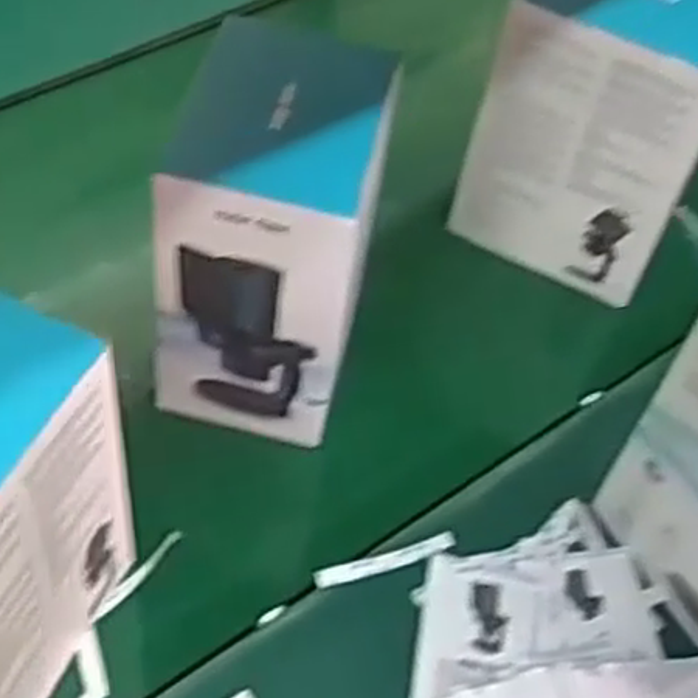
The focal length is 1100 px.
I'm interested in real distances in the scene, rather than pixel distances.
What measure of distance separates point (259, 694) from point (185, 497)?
186 mm

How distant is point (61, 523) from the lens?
558 millimetres

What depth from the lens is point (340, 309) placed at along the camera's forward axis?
0.659 m

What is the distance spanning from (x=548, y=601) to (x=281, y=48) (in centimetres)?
38.2

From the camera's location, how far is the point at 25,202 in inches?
46.47

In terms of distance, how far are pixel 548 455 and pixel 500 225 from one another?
200 mm

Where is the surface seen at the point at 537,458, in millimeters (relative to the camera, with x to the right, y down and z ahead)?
(122, 70, 745)

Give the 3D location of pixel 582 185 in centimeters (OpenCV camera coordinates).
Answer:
(16.8, -12.0, 80.3)

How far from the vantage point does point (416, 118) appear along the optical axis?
116.3 centimetres

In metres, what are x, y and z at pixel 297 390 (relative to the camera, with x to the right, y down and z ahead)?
(-0.035, 0.026, 0.724)

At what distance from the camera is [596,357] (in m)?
0.956

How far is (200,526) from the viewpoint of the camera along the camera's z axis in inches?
32.13

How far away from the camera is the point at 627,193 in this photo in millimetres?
767

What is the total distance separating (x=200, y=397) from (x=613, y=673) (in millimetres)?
304

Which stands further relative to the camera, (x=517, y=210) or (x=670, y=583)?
(x=517, y=210)

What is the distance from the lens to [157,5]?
1132 mm

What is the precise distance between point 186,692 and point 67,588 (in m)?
0.101

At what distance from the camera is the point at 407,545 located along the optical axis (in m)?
0.731

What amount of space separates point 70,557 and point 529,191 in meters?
0.435
